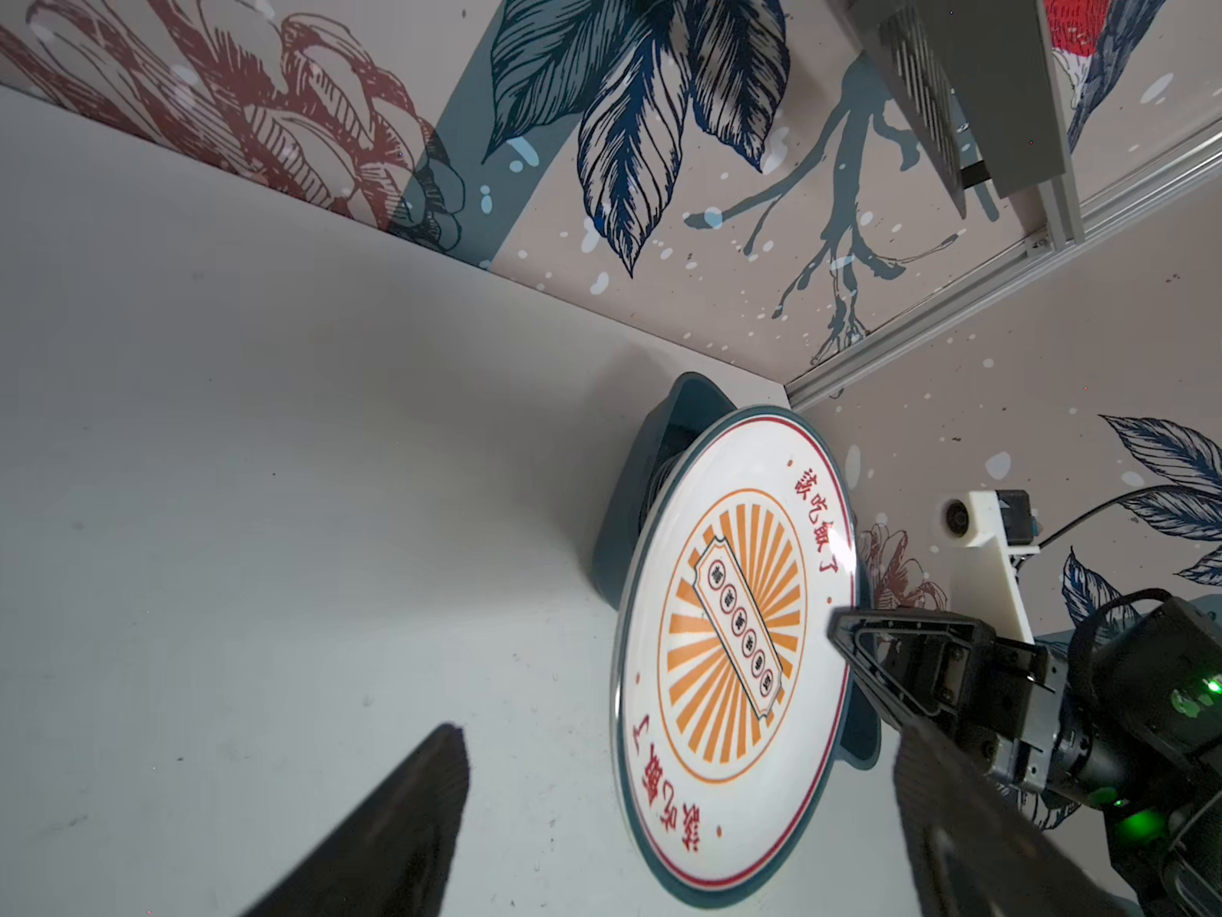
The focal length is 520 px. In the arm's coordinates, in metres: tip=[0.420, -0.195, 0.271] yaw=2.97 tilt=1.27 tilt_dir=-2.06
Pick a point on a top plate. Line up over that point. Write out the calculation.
Top plate: at (731, 670)
Going straight down, the gripper lands at: (274, 836)
Gap right in the picture ≈ 0.095 m
Gap up in the picture ≈ 0.046 m
Picture right, in the arm's axes = (cos(yaw), sin(yaw)) = (cos(2.97), sin(2.97)) = (-0.985, 0.171)
Picture up, in the arm's axes = (-sin(yaw), cos(yaw)) = (-0.171, -0.985)
Move = gap right × picture right + gap up × picture up = 0.095 × (-0.985, 0.171) + 0.046 × (-0.171, -0.985) = (-0.101, -0.029) m
Target = tip + move = (0.420, -0.195) + (-0.101, -0.029) = (0.319, -0.224) m
Distance to move = √((-0.101)² + (-0.029)²) = 0.105 m
Lined up before the move (within 0.02 m)? 0.105 ≥ 0.02, so no
